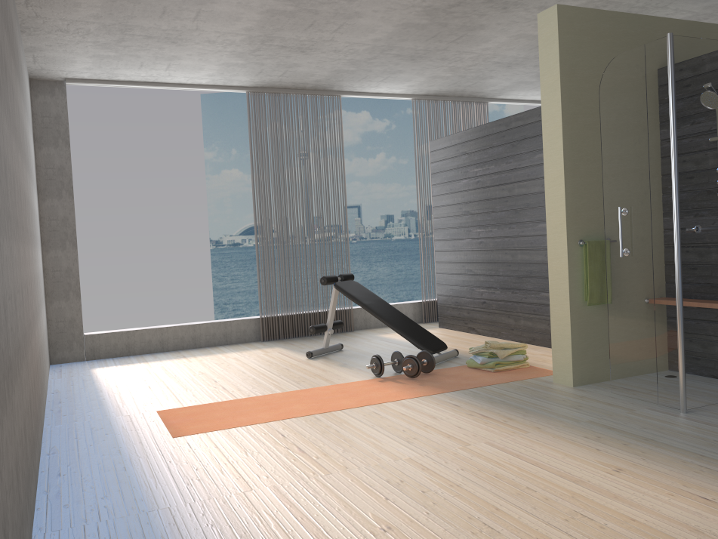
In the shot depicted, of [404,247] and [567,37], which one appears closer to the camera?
[567,37]

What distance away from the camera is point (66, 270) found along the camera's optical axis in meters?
6.63

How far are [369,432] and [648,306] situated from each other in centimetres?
176

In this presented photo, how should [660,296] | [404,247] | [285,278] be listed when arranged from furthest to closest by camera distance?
[404,247]
[285,278]
[660,296]

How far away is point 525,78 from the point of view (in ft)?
24.4

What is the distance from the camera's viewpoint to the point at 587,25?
4.43 metres

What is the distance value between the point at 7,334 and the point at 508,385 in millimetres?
3315

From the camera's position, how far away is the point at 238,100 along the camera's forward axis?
37.5 m

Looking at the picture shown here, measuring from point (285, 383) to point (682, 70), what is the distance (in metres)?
3.37

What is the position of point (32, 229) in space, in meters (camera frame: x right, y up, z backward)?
(-2.28, 0.28, -4.72)

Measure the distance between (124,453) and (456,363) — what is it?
283cm

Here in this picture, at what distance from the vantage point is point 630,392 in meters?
4.02

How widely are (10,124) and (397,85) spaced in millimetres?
5076

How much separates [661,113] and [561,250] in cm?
111

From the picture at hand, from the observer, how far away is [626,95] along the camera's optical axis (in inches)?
153

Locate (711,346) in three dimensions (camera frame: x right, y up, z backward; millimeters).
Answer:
(1986, -432, -3746)

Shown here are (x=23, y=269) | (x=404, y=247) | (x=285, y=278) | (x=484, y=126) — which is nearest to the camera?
(x=23, y=269)

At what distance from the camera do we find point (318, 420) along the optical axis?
156 inches

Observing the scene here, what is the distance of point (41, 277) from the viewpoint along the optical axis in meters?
5.78

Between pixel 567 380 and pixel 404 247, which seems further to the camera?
pixel 404 247

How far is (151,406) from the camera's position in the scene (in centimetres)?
457

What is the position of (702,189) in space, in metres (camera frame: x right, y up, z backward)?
(1.91, 0.44, -3.70)

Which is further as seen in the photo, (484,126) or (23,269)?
(484,126)
